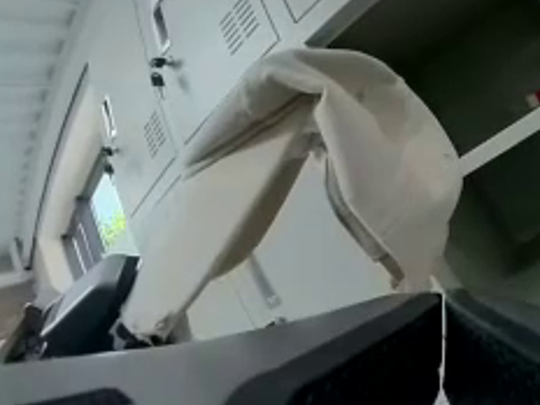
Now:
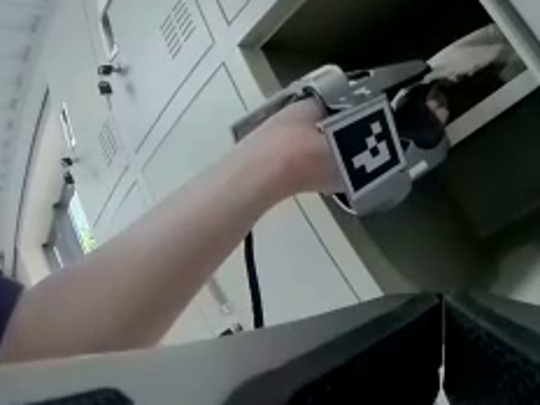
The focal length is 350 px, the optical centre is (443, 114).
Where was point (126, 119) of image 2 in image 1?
[177, 112]
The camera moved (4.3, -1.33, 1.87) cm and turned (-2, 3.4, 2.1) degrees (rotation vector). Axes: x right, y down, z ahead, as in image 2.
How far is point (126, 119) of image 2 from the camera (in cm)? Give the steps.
Match in image 1: (177, 112)
Lens distortion: too large to triangulate
Depth ≈ 44.7 cm
